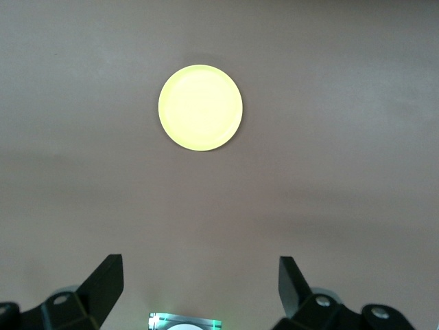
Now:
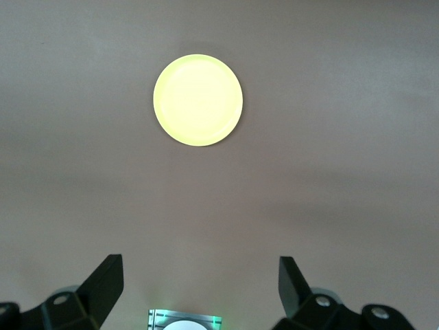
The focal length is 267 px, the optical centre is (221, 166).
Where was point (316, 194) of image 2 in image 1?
[313, 198]
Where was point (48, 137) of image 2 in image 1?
[57, 142]
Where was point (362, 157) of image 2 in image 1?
[356, 162]
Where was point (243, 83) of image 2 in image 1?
[243, 92]
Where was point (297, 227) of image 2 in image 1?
[295, 231]
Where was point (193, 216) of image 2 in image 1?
[194, 219]
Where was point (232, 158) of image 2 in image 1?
[232, 163]
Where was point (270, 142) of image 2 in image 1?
[268, 148]
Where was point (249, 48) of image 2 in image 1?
[248, 59]
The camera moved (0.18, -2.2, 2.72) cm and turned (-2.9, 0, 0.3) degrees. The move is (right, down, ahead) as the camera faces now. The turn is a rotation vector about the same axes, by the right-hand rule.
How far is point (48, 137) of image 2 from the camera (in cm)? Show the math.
Match in image 1: (57, 142)
Lens distortion: small
With the camera's turn undone = (57, 142) rotated by (2.9, 0, -0.3) degrees = (56, 129)
Shift in x = 56 - 48 = 8 px, too small to triangulate
Depth by eye: about 59.1 cm
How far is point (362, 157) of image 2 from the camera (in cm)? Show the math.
Match in image 1: (356, 162)
Lens distortion: small
With the camera's turn undone = (356, 162) rotated by (2.9, 0, -0.3) degrees = (356, 148)
Shift in y = 148 - 157 = -9 px, too small to triangulate
Depth by eye: about 58.7 cm
